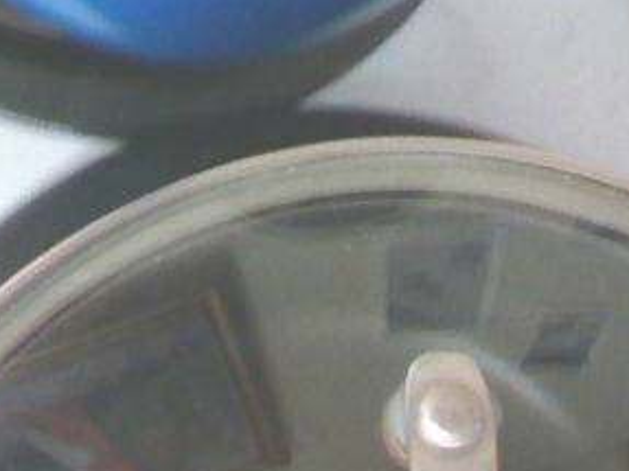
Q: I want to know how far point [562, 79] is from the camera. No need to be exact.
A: 0.34 m.
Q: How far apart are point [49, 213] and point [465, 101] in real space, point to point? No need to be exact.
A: 0.11 m.
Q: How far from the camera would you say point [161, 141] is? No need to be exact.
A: 0.32 m.
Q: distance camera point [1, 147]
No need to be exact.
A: 0.31 m.
